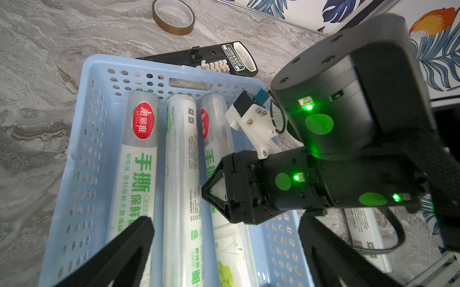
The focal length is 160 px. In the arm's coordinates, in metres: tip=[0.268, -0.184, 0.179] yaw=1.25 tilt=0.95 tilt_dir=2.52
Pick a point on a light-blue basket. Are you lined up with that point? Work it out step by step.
Light-blue basket: pixel (112, 75)
Spot straight below the gripper: (188, 220)
Gap right in the image ≈ -0.115 m
Gap up in the image ≈ 0.160 m
Image right, in the arm's axes = (cos(yaw), sin(yaw)) = (cos(1.25), sin(1.25)) = (0.315, 0.949)
Image up, in the arm's axes = (-sin(yaw), cos(yaw)) = (-0.949, 0.315)
Move = gap right * image right + gap up * image up = -0.115 * (0.315, 0.949) + 0.160 * (-0.949, 0.315) = (-0.188, -0.059) m
Goal = tip + move = (0.268, -0.184) + (-0.188, -0.059) = (0.080, -0.243) m
Distance to move = sqrt((-0.188)^2 + (-0.059)^2) = 0.197 m
Lined up (within 0.02 m)? 0.197 >= 0.02, so no
